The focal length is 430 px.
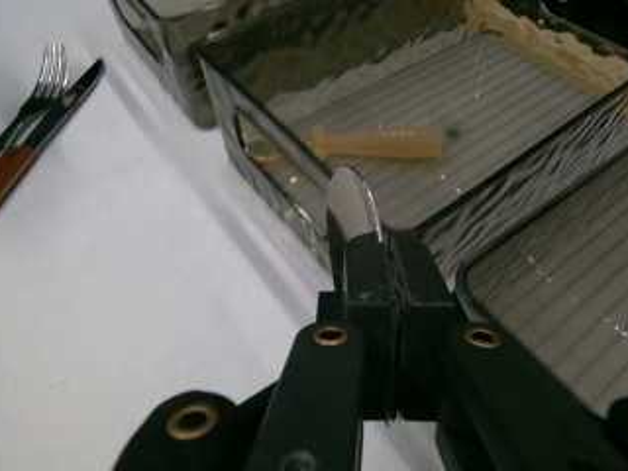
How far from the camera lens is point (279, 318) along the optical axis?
20.7cm

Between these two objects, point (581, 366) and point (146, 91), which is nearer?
point (581, 366)

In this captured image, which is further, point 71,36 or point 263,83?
point 71,36

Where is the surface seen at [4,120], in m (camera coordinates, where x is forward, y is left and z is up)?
(0.307, 0.214, 0.080)

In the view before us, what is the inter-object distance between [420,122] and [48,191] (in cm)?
23.9

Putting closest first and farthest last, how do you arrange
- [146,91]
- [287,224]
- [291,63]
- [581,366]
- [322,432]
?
[322,432] → [581,366] → [287,224] → [291,63] → [146,91]

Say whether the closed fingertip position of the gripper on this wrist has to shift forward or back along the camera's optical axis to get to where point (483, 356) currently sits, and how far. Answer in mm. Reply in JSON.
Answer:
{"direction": "back", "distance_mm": 49}

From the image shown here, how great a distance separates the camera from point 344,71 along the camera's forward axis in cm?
28.9

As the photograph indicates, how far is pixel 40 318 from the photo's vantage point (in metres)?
0.216

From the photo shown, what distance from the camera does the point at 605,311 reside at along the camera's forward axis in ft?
0.651

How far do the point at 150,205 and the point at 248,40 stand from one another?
10.9 cm

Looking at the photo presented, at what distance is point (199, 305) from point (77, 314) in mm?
60

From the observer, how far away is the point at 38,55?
354 mm

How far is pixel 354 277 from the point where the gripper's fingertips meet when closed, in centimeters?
3.1

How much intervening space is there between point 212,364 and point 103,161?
160 mm

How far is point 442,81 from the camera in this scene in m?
0.311

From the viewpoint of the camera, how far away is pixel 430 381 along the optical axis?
0.074 m

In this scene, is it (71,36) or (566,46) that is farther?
(71,36)

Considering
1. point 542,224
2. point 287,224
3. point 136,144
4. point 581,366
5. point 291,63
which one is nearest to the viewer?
point 542,224

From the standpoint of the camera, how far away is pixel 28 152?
0.277m

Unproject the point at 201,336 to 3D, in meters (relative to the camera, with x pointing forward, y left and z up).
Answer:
(0.205, 0.053, -0.048)

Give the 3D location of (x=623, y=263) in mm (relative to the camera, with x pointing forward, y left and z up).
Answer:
(213, -162, -15)

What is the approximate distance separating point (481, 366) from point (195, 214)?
0.211 meters

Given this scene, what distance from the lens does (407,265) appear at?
0.283ft

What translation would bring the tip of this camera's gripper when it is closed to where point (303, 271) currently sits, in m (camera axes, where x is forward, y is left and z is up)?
(0.110, 0.021, -0.012)

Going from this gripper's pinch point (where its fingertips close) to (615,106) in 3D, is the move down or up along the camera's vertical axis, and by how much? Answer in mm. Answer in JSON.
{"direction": "up", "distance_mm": 67}
